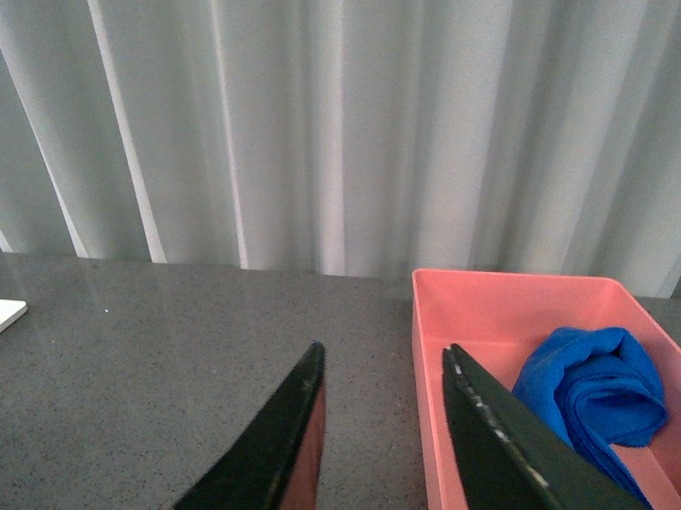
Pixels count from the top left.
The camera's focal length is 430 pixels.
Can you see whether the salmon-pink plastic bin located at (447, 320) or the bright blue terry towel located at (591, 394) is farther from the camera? The salmon-pink plastic bin.
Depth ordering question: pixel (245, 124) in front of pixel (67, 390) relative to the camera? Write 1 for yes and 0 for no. 0
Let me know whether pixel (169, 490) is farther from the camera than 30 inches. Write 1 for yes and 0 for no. 0
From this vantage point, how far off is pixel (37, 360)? ~20.7 inches.
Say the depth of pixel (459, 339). ~21.8 inches.
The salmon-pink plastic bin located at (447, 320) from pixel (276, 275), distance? ~11.7 inches.
